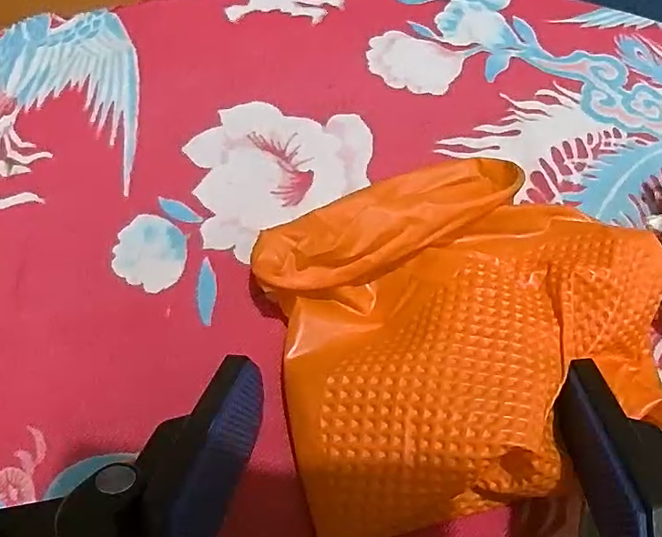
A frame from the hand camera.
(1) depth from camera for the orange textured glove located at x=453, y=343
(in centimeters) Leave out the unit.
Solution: 10.9
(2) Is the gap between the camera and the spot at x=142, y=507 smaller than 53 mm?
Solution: No.
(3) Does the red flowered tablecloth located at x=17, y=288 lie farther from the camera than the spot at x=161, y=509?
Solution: Yes.
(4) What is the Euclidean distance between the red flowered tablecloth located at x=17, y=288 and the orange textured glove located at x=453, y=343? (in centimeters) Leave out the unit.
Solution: 11.8
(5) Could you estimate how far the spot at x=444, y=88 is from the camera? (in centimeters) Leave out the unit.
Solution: 19.1
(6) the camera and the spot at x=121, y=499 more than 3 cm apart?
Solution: Yes.
